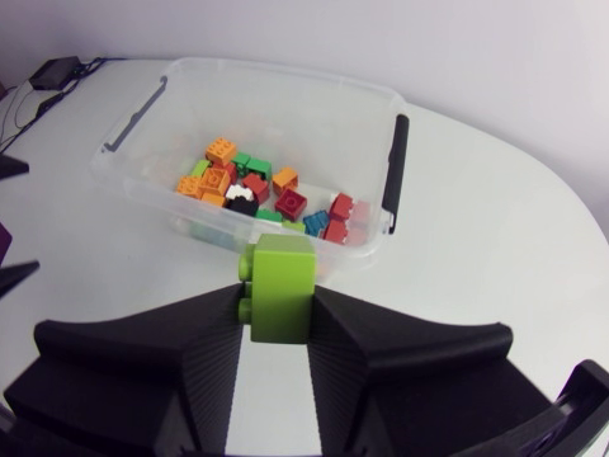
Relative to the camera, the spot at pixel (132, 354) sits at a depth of 4 centimeters.
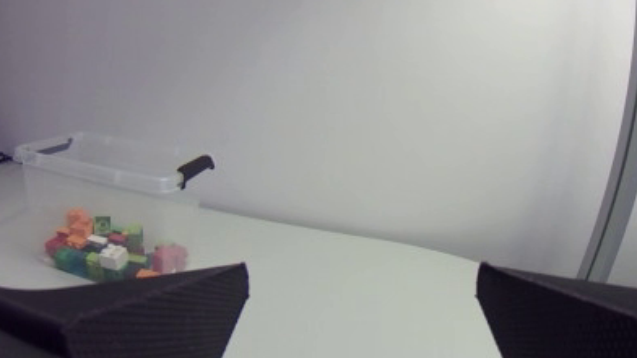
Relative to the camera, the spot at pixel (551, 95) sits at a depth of 73 centimeters.
